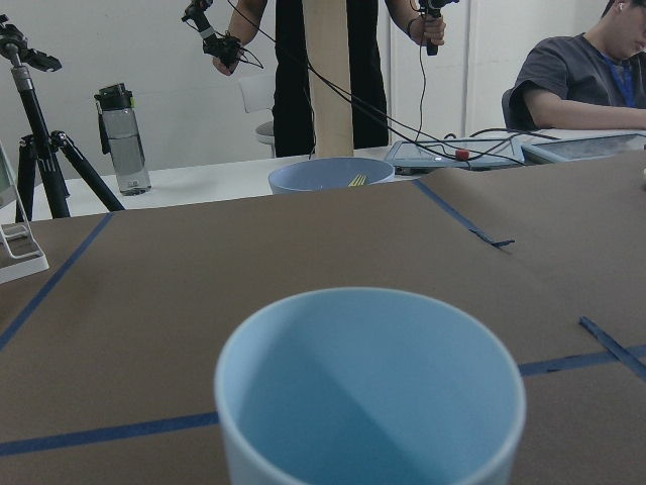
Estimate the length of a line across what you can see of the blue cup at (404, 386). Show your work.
Actual size: about 8.3 cm
Edge pixels: (215, 386), (522, 386)
Size in pixels = 522 - 215 = 307 px
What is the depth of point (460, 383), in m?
0.148
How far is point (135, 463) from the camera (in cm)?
23.2
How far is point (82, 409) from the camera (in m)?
0.270
